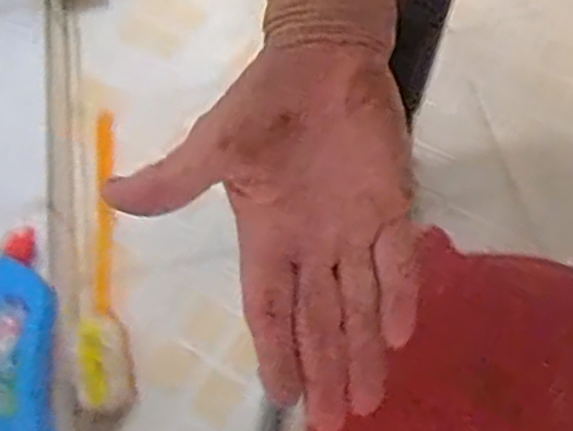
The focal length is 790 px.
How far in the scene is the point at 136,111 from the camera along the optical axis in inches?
43.54

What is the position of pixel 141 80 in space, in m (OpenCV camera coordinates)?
(-0.205, -0.191, 1.117)

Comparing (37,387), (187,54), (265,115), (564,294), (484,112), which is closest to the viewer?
(265,115)

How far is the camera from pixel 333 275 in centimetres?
35.0

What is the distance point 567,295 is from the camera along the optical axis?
19.41 inches

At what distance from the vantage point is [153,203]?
1.126ft

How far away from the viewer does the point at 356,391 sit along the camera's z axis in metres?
0.361

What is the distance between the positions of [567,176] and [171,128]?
54.3 centimetres

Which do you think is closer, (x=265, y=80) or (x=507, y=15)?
(x=265, y=80)

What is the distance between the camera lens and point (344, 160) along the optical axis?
1.133ft

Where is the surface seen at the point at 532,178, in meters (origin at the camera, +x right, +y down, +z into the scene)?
(0.313, -0.047, 0.984)

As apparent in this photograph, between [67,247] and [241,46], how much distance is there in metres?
0.418

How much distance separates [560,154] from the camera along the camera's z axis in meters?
0.991

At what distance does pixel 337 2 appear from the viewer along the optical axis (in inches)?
13.58

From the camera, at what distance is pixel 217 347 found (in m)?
0.896

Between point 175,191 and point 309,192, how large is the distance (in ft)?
0.192

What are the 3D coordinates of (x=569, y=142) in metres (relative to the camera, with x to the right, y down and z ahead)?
(0.366, -0.094, 0.994)

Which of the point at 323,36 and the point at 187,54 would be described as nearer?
the point at 323,36

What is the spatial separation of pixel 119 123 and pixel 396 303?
81.0 cm

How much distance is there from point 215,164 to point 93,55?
81.8 centimetres

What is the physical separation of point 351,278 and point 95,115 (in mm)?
800

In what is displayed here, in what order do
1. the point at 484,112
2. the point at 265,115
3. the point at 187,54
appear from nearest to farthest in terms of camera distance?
the point at 265,115 → the point at 484,112 → the point at 187,54

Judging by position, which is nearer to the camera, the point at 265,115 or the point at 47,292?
the point at 265,115
